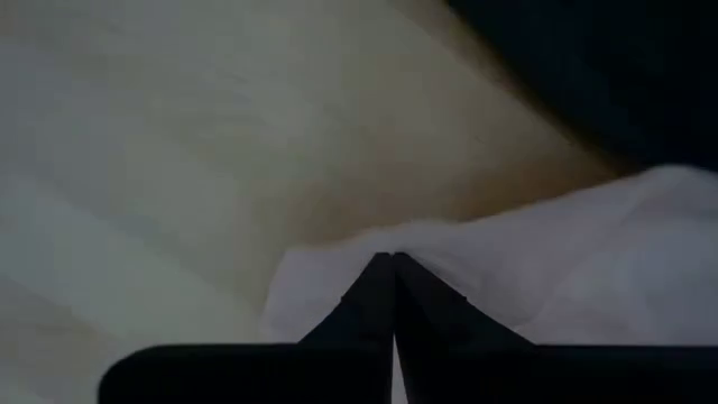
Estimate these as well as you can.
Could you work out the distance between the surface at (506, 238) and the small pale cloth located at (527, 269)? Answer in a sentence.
Measured point to point, the surface at (506, 238) and the small pale cloth located at (527, 269) are 1.5 centimetres apart.
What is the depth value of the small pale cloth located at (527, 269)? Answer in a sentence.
The small pale cloth located at (527, 269) lies at roughly 14.2 centimetres from the camera.
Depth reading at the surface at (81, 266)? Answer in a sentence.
Judging by eye, the surface at (81, 266) is 15.4 centimetres from the camera.
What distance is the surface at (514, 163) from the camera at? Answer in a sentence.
Measured from the camera, the surface at (514, 163) is 14.4 centimetres away.
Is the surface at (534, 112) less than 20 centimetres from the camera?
Yes.
